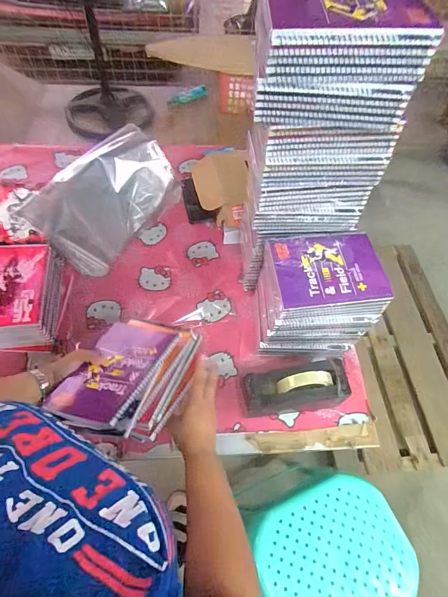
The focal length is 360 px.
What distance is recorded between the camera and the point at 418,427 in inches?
53.21

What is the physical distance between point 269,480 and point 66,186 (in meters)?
1.139

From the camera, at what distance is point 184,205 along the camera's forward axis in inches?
39.73

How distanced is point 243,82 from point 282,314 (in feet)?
4.743

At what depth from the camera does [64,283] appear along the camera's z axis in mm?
823

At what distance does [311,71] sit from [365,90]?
0.077 metres

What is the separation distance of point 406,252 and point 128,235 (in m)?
1.379

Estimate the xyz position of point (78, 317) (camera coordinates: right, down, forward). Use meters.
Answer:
(-0.327, 0.043, 0.808)

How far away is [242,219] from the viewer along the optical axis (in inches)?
36.39

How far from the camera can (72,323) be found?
0.794 meters

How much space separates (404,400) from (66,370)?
127.6 cm

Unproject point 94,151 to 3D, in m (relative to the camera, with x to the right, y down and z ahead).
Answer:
(-0.319, -0.360, 0.884)

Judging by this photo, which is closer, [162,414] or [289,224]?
[162,414]

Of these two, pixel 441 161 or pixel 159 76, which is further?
pixel 441 161

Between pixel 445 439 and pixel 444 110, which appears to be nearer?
pixel 445 439

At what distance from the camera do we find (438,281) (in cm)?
182.8

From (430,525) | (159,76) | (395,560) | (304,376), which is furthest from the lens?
(159,76)

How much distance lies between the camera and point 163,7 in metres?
2.152

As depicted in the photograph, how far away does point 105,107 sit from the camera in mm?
1734

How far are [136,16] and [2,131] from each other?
1.208 metres

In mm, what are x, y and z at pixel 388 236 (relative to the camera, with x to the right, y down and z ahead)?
(881, -334, 1926)

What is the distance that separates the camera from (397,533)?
2.486 ft

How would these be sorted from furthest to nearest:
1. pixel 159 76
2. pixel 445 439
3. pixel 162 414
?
pixel 159 76
pixel 445 439
pixel 162 414
